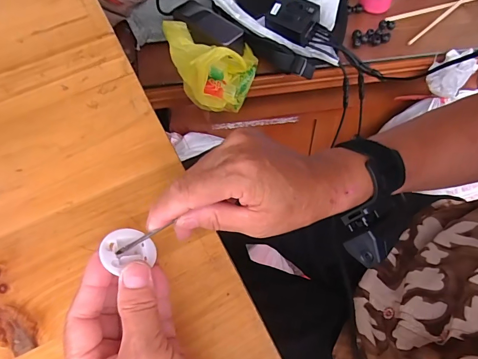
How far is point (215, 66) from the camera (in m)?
0.55
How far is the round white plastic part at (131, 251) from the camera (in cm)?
22.6
